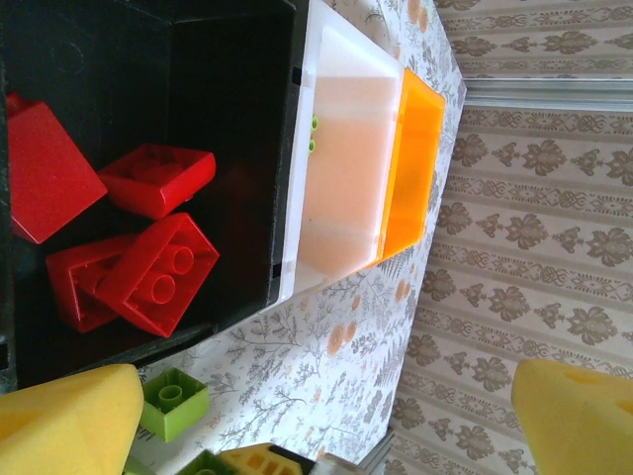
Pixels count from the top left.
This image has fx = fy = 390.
[request] closer one? the black bin at [237, 148] / the green lego at [173, 401]
[reply] The black bin
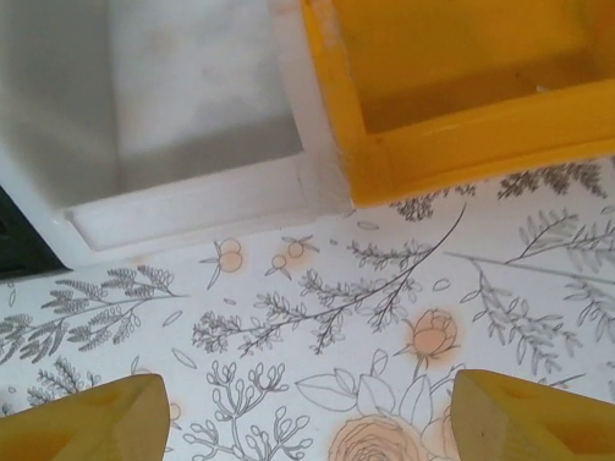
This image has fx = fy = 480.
[request] closer one? the white bin at [191, 207] / the point at [427, 54]
[reply] The white bin at [191, 207]
